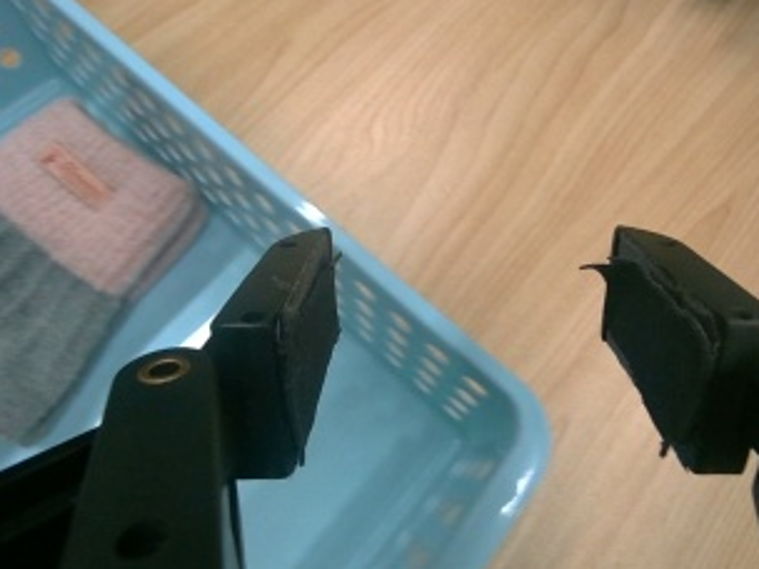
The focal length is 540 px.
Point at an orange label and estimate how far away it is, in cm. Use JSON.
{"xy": [63, 165], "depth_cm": 21.3}
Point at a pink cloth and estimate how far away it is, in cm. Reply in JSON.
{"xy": [108, 210], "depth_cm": 21.3}
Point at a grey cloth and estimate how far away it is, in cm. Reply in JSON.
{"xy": [8, 320], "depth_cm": 20.3}
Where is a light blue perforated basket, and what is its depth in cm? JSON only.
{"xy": [398, 507], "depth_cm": 21.0}
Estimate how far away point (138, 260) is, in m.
0.215
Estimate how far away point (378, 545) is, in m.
0.205
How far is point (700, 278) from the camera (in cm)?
8.5
